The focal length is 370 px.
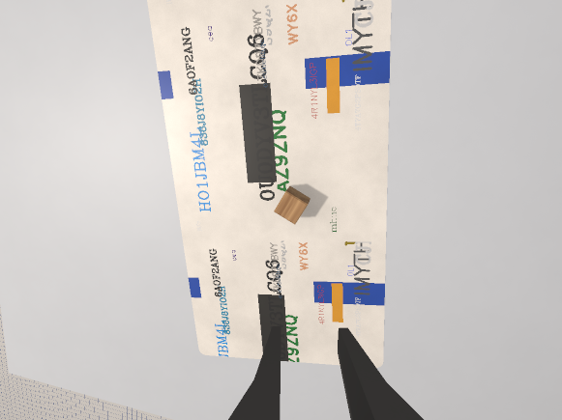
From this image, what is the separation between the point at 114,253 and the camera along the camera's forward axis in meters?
0.469

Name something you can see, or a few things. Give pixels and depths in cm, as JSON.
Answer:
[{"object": "cube", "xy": [292, 205], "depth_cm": 37.9}]

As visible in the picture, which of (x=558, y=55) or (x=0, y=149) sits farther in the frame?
(x=0, y=149)

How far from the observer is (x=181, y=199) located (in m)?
0.429

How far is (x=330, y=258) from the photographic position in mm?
416

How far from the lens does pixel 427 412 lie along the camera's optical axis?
0.451m

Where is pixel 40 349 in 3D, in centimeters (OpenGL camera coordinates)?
(-35.6, -20.6, -54.2)

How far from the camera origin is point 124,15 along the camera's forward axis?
382 millimetres

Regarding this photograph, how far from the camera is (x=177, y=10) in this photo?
1.217 ft

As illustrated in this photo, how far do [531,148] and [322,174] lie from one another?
196 mm

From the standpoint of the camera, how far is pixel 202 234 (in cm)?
43.7

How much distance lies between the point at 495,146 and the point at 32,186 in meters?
0.528

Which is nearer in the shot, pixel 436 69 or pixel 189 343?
pixel 436 69

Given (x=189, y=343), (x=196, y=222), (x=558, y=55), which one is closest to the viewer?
(x=558, y=55)

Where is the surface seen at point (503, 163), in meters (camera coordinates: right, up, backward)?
(0.213, 0.044, -0.356)

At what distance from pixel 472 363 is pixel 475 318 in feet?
0.195

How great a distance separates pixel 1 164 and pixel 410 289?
51.7 centimetres

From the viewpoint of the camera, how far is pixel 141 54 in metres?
0.390
